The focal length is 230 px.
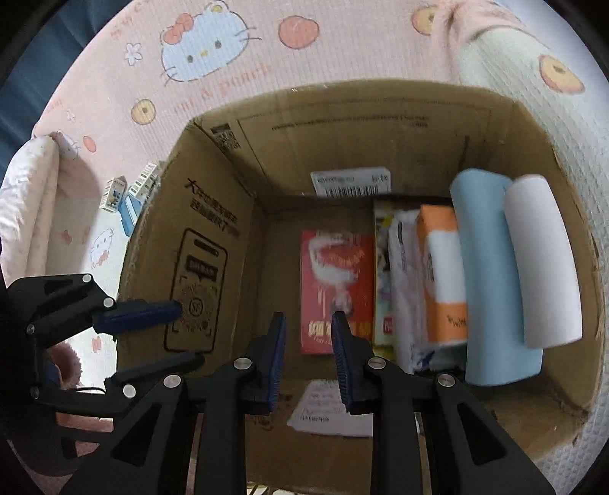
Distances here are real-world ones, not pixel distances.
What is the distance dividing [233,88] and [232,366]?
16.89 inches

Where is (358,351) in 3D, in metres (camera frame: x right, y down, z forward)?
(0.023, 0.040, 0.090)

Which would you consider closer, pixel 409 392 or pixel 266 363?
pixel 409 392

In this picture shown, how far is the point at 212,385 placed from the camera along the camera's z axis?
0.217 feet

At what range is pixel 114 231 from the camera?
1.253 feet

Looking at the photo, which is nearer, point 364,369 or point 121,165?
point 364,369

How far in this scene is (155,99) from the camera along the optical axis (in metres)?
0.290

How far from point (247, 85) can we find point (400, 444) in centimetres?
46.7

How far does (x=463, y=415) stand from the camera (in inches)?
1.93

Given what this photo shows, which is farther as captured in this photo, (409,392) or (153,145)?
(153,145)

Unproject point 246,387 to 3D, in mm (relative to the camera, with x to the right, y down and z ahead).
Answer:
(-20, 46, 71)

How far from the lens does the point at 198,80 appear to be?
298 millimetres

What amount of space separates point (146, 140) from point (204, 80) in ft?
0.507

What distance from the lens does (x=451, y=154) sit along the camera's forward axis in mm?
164

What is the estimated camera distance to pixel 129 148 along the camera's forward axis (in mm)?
321

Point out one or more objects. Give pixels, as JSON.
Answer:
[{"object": "stacked tissue packs", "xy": [442, 274]}]

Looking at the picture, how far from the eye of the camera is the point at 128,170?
340 millimetres

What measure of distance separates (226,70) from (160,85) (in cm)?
12.6
